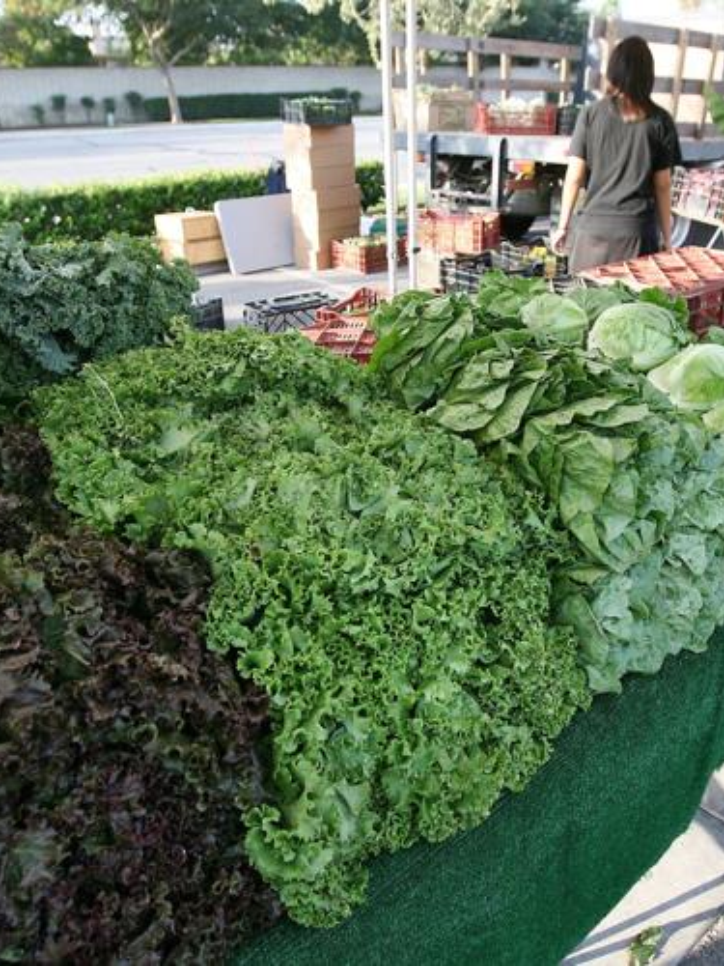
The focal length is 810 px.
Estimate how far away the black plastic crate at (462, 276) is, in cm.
579.7
